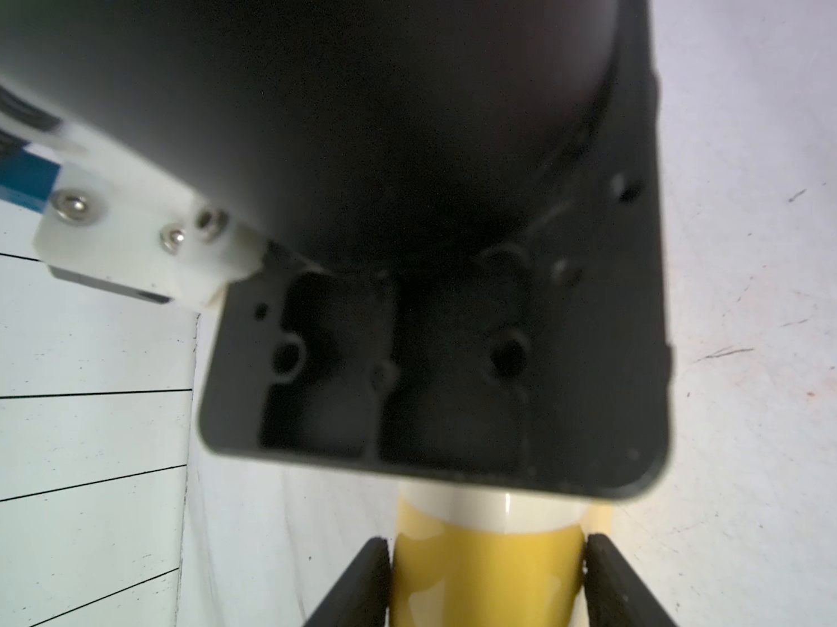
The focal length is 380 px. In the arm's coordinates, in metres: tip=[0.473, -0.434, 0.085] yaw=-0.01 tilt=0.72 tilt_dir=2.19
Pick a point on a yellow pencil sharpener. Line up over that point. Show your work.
Yellow pencil sharpener: pixel (487, 581)
Where the gripper would land: (465, 548)
Error right in the image: about 0.015 m
Error up in the image: about 0.003 m
Image right, in the arm's axes = (cos(yaw), sin(yaw)) = (cos(-0.01), sin(-0.01)) = (1.000, -0.010)
Image up, in the arm's axes = (-sin(yaw), cos(yaw)) = (0.010, 1.000)
Move = error right * image right + error up * image up = 0.015 * (1.000, -0.010) + 0.003 * (0.010, 1.000) = (0.015, 0.003) m
Target = tip + move = (0.473, -0.434) + (0.015, 0.003) = (0.488, -0.431) m
Length of the move = sqrt(0.015^2 + 0.003^2) = 0.015 m
Lined up before moving (within 0.02 m)? 0.015 < 0.02, so yes
